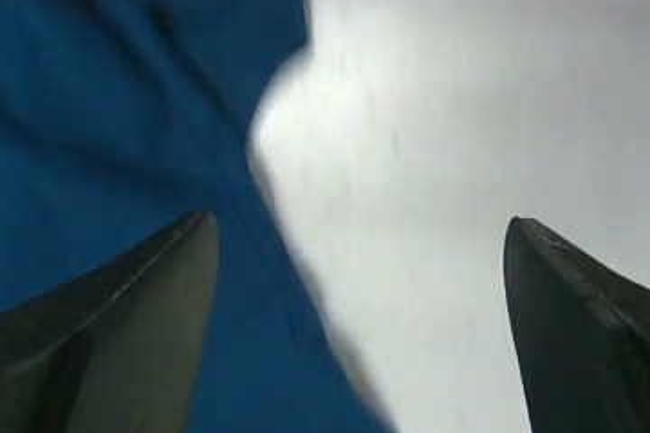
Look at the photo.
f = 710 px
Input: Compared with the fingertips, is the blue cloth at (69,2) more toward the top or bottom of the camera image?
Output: top
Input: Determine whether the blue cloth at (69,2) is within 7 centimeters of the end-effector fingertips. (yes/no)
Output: no
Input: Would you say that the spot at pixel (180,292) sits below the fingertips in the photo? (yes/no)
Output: yes
